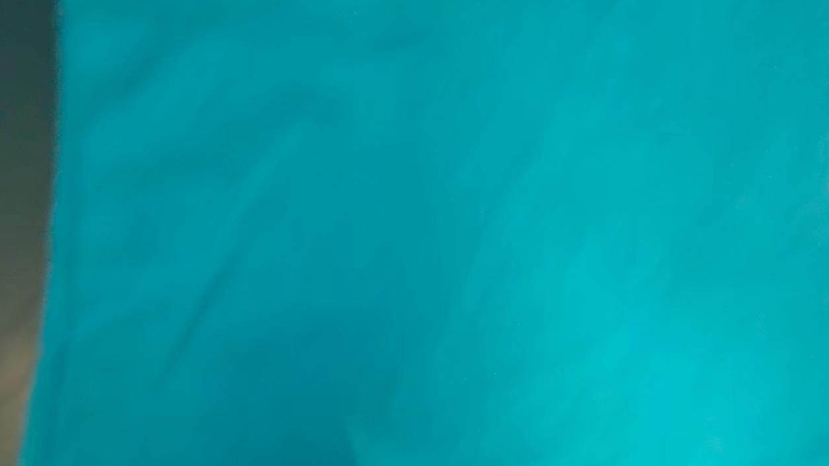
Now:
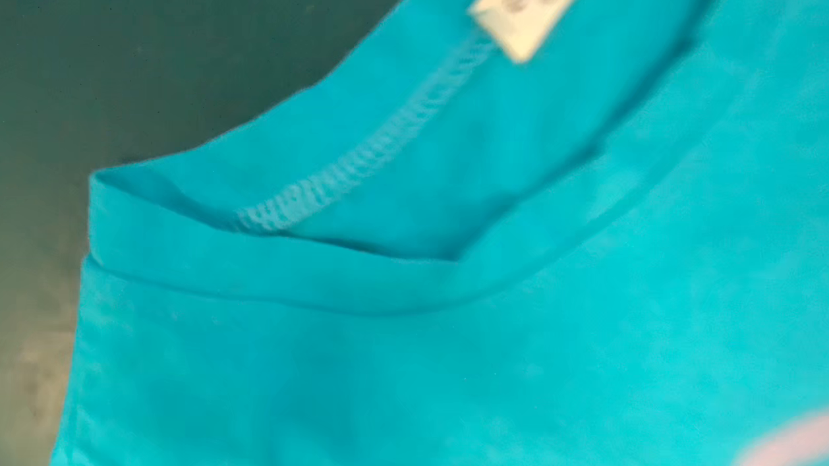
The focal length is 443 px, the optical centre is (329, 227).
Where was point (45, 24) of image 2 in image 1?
out of view
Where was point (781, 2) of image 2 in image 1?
out of view
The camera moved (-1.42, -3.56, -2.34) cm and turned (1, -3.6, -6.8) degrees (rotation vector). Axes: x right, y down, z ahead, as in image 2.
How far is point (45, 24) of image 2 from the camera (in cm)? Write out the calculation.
Match in image 1: out of view, so can't triangulate
Depth ~ 9.6 cm
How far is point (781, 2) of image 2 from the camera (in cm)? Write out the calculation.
Match in image 1: out of view, so can't triangulate
Depth ~ 10.3 cm
